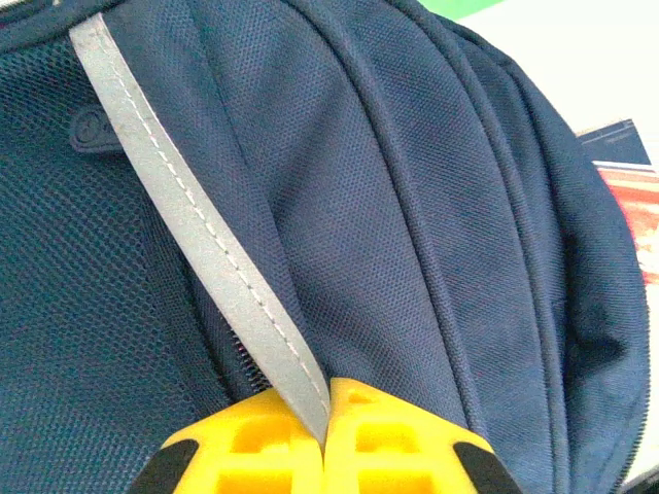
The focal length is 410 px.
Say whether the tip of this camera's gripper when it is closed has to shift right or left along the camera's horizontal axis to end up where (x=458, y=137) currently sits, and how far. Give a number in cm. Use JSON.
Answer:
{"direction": "right", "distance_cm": 3.3}

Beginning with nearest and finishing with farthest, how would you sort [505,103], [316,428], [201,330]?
1. [316,428]
2. [201,330]
3. [505,103]

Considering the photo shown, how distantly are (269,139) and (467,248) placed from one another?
0.057 metres

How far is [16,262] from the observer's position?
93mm

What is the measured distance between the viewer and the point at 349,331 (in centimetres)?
9.5

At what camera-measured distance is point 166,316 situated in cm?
9.0

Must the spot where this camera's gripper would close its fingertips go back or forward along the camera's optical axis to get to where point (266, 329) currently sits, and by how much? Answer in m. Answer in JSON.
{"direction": "back", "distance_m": 0.022}

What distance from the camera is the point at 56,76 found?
0.290 ft

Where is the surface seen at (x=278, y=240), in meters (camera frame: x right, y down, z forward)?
(-0.010, -0.002, 0.090)

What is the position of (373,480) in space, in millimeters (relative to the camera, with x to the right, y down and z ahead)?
(7, 33, 58)

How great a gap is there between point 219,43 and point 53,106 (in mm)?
40

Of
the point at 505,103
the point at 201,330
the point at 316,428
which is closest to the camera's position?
the point at 316,428

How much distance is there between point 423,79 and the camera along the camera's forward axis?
10.2 centimetres

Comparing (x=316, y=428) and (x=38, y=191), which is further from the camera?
(x=38, y=191)

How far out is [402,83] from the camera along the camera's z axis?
0.334 feet

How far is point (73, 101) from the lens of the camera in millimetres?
89

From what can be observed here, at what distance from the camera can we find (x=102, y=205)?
91mm

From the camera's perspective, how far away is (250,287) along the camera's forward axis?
7.3cm

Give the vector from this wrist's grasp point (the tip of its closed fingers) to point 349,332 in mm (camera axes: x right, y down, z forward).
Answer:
(5, -15, 1)

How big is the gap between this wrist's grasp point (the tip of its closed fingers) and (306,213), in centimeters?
4.3

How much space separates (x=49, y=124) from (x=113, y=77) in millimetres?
24

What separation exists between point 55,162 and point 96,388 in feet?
0.174

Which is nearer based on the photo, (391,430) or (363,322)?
(391,430)

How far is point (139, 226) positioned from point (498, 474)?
8.2cm

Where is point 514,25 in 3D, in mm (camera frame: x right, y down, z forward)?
(223, -263, 467)

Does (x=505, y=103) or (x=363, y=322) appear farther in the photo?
(x=505, y=103)

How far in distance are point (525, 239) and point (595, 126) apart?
19.83 inches
